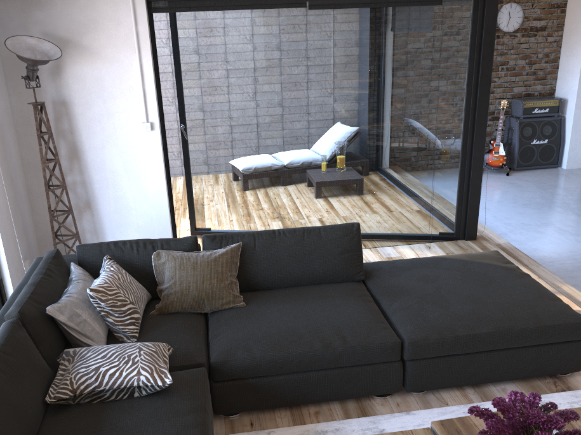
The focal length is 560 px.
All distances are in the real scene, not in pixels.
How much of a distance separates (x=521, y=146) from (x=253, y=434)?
636 centimetres

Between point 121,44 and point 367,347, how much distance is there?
2.64 meters

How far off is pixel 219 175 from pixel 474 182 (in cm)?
221

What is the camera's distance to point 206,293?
10.00 feet

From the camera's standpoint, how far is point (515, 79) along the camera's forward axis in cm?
778

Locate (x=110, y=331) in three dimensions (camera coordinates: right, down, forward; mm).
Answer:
(-934, 590, 2882)

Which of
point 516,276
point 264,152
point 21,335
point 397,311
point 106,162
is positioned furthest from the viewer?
point 264,152

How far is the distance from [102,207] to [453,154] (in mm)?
2853

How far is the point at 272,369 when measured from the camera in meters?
2.71

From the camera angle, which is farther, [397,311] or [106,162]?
[106,162]

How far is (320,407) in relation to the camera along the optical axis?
284cm

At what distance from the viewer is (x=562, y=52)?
7.73 metres

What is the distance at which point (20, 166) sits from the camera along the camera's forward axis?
396 cm

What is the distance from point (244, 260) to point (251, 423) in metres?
0.94

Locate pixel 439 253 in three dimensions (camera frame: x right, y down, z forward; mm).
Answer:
(1235, 298, 4679)

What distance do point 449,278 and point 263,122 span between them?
2247 mm

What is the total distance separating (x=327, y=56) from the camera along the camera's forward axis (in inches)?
182

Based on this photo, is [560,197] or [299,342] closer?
[299,342]

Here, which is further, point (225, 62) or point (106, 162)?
point (225, 62)

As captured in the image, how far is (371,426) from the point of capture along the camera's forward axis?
2.69 m

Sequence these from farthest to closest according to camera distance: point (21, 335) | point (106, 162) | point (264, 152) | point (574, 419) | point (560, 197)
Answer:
point (560, 197)
point (264, 152)
point (106, 162)
point (21, 335)
point (574, 419)

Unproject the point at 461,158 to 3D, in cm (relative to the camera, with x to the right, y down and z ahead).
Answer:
(142, -49, 472)

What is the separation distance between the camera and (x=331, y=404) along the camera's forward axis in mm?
2857
